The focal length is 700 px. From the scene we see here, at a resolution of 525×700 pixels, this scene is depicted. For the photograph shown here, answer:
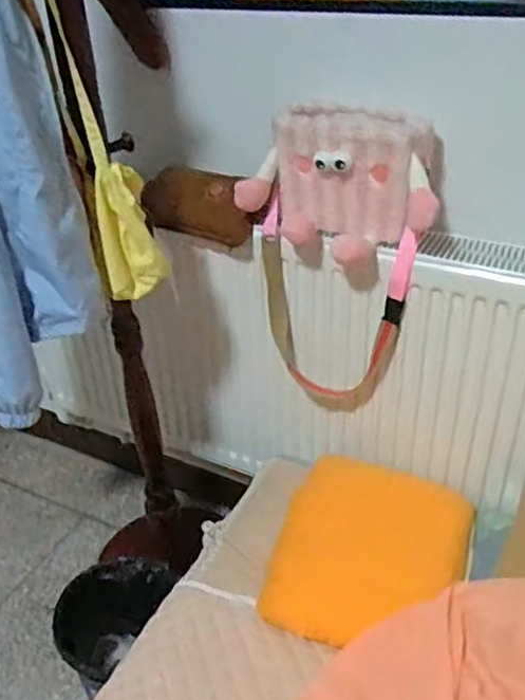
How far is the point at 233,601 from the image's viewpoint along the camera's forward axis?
1085 mm

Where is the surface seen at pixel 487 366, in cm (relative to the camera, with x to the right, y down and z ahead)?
(36.4, 2.7, 113.7)

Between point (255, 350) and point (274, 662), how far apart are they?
0.591m

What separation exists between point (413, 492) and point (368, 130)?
0.580m

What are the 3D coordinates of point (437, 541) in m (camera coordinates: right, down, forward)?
(0.281, 0.308, 1.116)

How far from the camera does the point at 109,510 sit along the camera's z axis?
1864 millimetres

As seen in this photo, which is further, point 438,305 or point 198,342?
point 198,342

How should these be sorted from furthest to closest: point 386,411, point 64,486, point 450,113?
point 64,486
point 450,113
point 386,411

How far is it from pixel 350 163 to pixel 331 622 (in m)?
0.699

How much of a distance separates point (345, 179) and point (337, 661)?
2.330 ft

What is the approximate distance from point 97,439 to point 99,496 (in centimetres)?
16.3

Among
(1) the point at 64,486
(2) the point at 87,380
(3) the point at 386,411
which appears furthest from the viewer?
(1) the point at 64,486

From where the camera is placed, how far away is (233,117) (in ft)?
4.521

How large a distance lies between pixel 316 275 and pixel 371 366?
0.610 ft

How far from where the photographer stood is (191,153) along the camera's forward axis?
1.373 meters

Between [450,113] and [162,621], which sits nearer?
[162,621]

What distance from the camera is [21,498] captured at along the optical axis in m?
1.950

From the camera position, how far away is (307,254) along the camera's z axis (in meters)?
1.183

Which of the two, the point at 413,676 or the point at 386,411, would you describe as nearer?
the point at 413,676

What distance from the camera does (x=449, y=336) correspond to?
113.4cm

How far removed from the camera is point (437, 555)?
110.4 centimetres

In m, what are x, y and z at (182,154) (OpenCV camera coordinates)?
(-0.156, -0.377, 1.367)

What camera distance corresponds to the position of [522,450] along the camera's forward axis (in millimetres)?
1182
